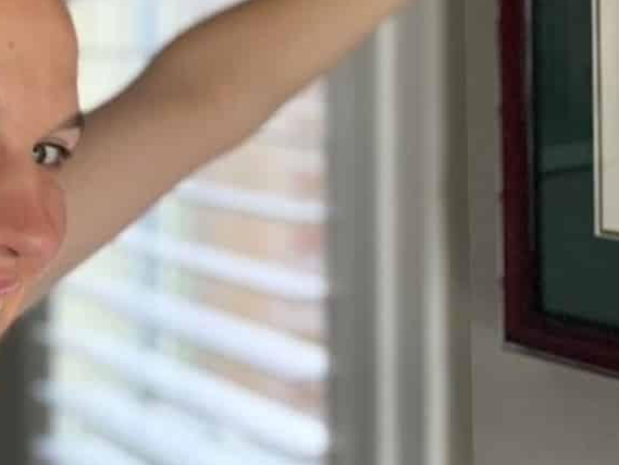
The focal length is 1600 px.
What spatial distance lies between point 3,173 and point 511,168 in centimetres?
25

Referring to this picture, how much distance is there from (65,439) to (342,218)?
0.88 metres

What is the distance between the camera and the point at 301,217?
1.73 m

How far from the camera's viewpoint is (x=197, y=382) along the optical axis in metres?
1.97

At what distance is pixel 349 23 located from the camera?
996mm

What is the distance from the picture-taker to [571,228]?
0.78 metres

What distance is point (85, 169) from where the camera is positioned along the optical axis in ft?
3.71

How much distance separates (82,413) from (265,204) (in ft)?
1.99

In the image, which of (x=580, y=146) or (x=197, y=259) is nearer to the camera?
(x=580, y=146)

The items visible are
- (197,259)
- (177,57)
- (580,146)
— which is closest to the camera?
(580,146)

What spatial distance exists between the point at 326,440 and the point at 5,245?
3.10 feet

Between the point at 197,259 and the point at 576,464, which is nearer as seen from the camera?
the point at 576,464

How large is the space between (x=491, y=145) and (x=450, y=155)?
63 centimetres

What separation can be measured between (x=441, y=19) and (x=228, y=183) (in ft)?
1.60

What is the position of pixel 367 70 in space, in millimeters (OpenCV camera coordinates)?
(58, -162, 1591)

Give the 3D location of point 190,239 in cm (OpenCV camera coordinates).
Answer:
(-15, 1, 202)

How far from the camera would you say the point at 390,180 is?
1578mm

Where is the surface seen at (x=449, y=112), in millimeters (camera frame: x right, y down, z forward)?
(132, -113, 1504)

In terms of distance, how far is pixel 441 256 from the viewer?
153 cm

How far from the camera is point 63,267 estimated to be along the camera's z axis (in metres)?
1.19

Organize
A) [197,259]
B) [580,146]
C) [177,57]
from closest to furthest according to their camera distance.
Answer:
[580,146] < [177,57] < [197,259]

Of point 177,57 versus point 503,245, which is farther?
point 177,57

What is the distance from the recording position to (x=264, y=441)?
70.7 inches
